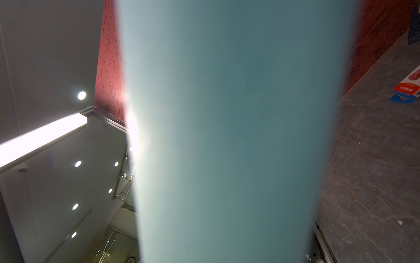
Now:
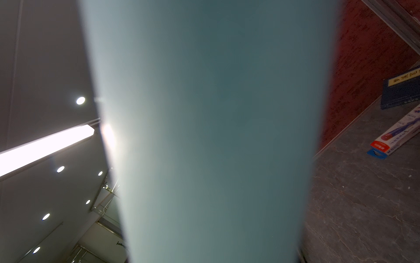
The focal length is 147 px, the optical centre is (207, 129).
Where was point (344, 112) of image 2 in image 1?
[360, 58]
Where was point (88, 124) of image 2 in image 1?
[81, 112]
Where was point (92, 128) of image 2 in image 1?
[84, 116]
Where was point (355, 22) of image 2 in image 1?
out of view
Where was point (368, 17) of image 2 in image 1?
out of view
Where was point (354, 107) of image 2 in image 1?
[373, 50]
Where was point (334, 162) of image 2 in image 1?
[349, 117]
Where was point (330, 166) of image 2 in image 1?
[344, 123]
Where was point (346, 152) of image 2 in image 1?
[362, 104]
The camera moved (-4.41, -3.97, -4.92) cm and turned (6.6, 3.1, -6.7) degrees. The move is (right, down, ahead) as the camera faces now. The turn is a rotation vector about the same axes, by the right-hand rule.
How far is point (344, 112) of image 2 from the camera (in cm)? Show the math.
In image 1: (360, 58)
Lens distortion: small, but non-square pixels can throw off triangulation
Estimated depth ≈ 62.0 cm
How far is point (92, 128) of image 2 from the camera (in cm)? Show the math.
In image 1: (84, 116)
Lens distortion: small
Without the rotation = (84, 116) rotated by (-6.6, -3.1, 6.7) degrees = (73, 117)
Disparity in x = 73 − 92 = -19 px
Pixels from centre = 73 − 207 = -134 px
Depth = (focal length × move right − pixels from centre × move ahead) / disparity = (147 × (-4.41) − (-134) × (-4.92)) / (-19) = (-648.27 − 659.28) / (-19) = -1307.55 / (-19) = 68.8 cm
